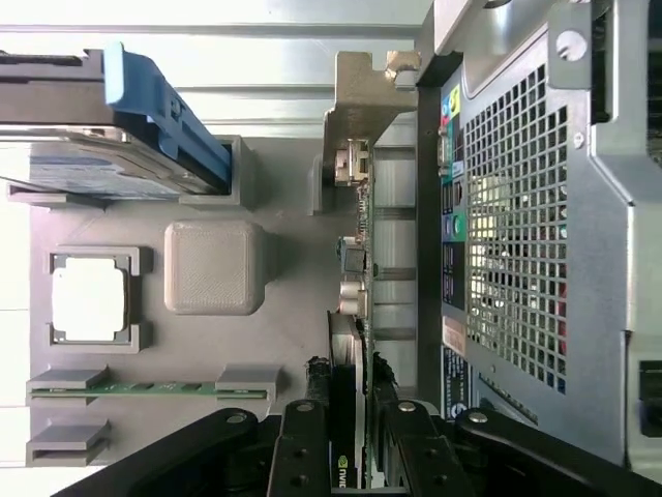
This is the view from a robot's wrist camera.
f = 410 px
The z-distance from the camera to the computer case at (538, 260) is 148 millimetres.
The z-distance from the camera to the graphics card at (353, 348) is 142 millimetres.
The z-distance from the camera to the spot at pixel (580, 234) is 122 millimetres.
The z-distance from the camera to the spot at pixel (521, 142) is 159 millimetres.
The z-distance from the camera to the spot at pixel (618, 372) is 107 millimetres.
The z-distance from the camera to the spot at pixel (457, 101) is 228 millimetres.
